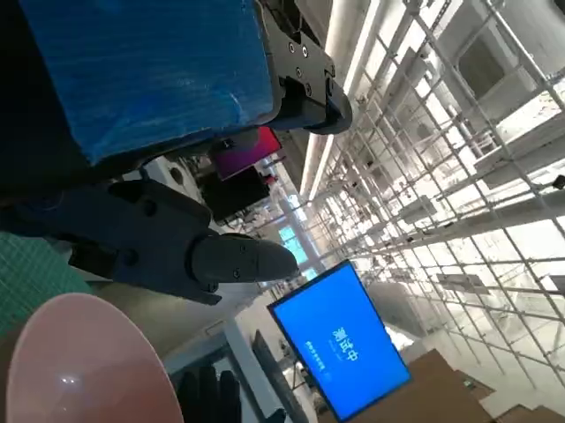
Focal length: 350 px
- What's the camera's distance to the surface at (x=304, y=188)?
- 5.88 meters.
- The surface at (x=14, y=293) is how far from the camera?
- 0.35 meters.
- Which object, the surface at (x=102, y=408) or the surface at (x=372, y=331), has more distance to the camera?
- The surface at (x=372, y=331).
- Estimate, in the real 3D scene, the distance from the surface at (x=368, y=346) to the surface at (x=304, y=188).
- 4.70 meters.
